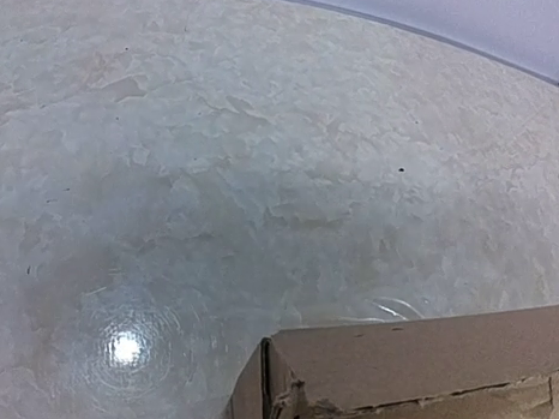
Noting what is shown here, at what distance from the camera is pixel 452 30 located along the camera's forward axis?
24.56 inches

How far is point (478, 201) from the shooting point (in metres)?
0.449

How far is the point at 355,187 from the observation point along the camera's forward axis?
15.71 inches

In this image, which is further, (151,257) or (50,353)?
(151,257)

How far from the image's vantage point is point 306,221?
36.4cm

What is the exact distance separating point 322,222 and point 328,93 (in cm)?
16.2

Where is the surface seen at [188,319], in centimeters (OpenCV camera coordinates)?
(-6.5, 7.9, 29.4)

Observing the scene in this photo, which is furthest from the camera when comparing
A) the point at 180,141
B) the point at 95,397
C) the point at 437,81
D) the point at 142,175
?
the point at 437,81

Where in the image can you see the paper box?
[461,359]

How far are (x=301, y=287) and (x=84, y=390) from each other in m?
0.183

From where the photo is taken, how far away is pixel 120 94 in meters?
0.368

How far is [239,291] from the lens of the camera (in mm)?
317

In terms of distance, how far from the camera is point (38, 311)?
262 millimetres

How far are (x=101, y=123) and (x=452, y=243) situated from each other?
0.357 m

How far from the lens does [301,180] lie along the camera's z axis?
1.257ft

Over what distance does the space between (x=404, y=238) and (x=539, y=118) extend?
1.365 feet

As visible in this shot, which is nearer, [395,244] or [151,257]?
[151,257]

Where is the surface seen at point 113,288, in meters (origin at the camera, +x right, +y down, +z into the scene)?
(-0.120, 0.056, 0.287)
